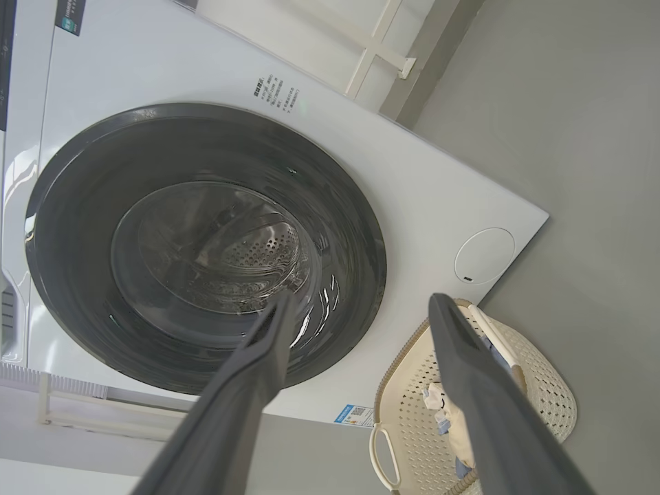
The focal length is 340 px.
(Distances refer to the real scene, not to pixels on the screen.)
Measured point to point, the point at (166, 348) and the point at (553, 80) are 85 centimeters apart.
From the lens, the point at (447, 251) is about 52 centimeters away.
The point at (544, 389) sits 36 centimeters from the camera.
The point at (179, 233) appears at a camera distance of 49 centimeters.
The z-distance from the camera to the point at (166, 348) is 54 centimeters.
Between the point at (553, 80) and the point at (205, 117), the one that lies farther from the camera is the point at (553, 80).
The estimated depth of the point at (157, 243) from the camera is 49 centimeters.
